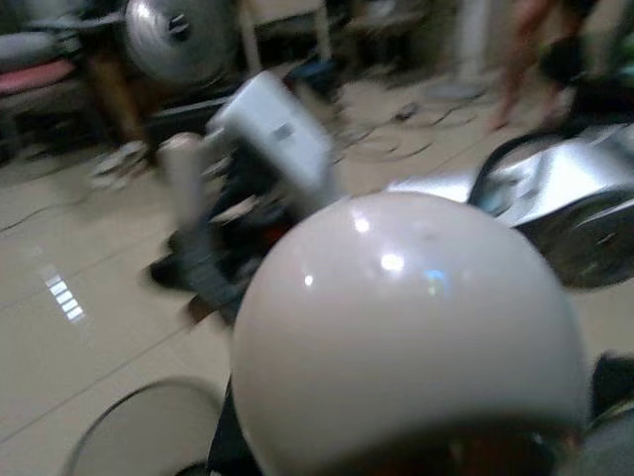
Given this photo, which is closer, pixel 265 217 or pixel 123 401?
pixel 265 217

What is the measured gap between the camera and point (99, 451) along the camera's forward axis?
1.928 ft

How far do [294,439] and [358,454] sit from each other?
0.035 ft

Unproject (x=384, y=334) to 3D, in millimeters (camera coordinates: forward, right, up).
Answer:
(62, 10, -15)

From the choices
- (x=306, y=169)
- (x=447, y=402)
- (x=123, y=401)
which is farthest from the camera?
(x=123, y=401)

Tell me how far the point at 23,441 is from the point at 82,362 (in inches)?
7.42

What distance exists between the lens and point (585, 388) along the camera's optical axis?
0.245ft

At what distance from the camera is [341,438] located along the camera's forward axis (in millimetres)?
62

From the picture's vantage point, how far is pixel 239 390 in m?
0.077

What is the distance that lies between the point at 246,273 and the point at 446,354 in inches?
6.94

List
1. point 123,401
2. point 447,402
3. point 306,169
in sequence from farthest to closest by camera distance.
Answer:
1. point 123,401
2. point 306,169
3. point 447,402

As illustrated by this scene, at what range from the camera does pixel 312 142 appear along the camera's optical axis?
7.97 inches

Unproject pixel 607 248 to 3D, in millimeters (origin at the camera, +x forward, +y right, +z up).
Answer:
(187, 136, -4)

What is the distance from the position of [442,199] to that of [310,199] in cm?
11.3

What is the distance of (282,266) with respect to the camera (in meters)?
0.077

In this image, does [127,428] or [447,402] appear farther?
[127,428]

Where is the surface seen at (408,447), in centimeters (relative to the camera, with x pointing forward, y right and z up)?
(6.2, 1.4, -3.2)

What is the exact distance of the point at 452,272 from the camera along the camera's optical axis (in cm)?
6.7

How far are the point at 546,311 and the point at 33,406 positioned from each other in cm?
113.8

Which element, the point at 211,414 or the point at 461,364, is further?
the point at 211,414

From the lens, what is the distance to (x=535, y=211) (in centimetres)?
18.6

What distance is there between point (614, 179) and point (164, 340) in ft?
3.349

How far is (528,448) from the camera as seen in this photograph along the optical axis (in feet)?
0.223
